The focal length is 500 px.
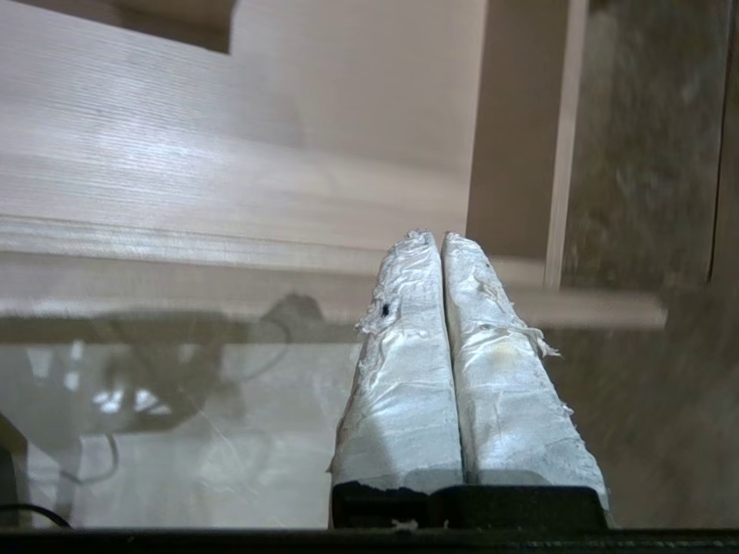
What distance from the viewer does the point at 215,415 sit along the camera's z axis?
0.66 meters

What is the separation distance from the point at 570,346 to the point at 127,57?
1.609 feet

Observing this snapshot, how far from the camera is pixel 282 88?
43.1cm

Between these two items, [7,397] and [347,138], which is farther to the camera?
[7,397]

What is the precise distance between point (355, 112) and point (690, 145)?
0.30 m

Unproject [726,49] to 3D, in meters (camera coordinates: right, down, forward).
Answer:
(0.292, -0.186, 0.393)

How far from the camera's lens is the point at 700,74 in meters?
0.41

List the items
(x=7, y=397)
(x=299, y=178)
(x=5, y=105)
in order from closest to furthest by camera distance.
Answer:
(x=5, y=105) < (x=299, y=178) < (x=7, y=397)

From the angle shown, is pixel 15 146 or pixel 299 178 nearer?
pixel 15 146

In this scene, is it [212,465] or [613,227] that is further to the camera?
[212,465]

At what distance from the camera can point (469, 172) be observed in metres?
0.51

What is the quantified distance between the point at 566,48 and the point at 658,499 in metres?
0.41

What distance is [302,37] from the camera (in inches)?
17.16

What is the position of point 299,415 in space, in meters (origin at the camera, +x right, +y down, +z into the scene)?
(-0.098, 0.196, 0.709)

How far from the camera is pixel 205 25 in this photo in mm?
401

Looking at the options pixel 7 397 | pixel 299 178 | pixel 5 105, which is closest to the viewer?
pixel 5 105

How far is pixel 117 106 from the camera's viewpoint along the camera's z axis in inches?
15.05

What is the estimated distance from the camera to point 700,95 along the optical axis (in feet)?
1.35

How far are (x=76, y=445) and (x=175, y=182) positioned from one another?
1.281 feet

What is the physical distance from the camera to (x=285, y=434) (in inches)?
27.65

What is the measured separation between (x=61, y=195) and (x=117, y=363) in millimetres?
337

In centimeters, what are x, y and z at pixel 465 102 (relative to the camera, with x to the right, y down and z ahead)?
(9.7, -17.6, 50.3)

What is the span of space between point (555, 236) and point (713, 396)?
187mm
